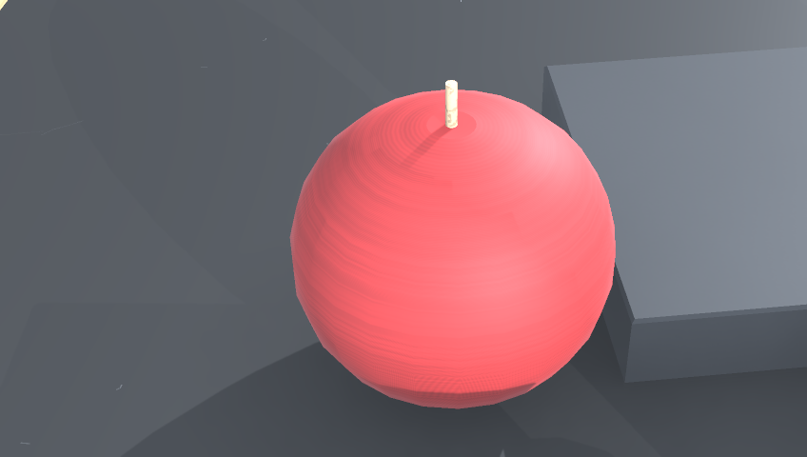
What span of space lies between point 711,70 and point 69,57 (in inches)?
8.28

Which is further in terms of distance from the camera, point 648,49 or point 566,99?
point 648,49

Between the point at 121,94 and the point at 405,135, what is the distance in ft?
0.551

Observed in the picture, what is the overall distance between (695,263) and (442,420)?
71 mm

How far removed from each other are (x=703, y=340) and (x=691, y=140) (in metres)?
0.069

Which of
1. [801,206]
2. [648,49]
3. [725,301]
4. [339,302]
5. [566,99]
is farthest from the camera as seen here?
[648,49]

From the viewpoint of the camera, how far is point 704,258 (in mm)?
294

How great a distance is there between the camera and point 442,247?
244 mm

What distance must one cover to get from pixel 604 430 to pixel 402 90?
5.97 inches

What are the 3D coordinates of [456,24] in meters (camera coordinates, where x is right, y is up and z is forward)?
(0.018, 0.070, 0.425)

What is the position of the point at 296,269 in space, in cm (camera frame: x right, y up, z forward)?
(-2.3, -0.9, 26.8)

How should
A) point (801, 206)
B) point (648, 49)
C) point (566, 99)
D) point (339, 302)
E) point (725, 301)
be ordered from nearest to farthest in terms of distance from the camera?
point (339, 302) → point (725, 301) → point (801, 206) → point (566, 99) → point (648, 49)

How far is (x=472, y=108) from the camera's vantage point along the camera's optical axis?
0.264 meters

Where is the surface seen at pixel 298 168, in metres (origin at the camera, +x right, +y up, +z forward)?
(-0.031, 0.018, 0.362)

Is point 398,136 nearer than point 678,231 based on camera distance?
Yes

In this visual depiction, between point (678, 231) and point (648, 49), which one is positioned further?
point (648, 49)

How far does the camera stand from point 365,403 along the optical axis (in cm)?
28.9

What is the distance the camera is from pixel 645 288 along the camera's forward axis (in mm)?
286

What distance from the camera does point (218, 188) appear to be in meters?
0.355

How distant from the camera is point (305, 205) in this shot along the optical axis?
0.874 feet

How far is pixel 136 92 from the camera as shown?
39.7 cm

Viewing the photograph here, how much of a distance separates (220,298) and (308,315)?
5.7 cm

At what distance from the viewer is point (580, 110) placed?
344 millimetres
